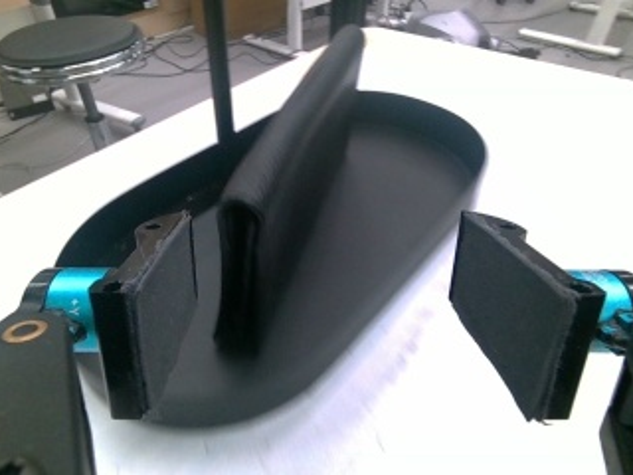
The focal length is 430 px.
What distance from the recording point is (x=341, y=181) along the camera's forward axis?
313 mm

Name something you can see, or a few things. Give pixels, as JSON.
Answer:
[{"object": "wallet", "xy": [293, 169]}]

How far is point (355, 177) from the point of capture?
0.317 m

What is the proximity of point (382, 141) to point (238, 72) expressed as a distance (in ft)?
6.164

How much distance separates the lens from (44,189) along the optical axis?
0.323 meters

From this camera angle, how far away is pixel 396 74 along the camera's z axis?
456 mm

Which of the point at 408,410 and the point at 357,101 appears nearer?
the point at 408,410

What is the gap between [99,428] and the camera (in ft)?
0.578

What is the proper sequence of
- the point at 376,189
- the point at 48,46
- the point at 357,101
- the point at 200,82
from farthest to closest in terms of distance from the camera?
the point at 200,82 → the point at 48,46 → the point at 357,101 → the point at 376,189

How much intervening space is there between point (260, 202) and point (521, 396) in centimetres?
11.1

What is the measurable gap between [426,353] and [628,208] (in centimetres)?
19.0

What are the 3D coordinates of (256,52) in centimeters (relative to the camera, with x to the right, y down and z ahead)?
(-32.0, -97.4, 223.8)

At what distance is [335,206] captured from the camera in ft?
0.954

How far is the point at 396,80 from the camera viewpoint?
44.4 cm

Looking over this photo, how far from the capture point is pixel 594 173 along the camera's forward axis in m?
0.326

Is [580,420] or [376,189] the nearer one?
[580,420]

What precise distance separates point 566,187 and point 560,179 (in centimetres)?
1.0

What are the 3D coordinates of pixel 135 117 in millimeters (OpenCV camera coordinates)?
(-671, -444, 1544)
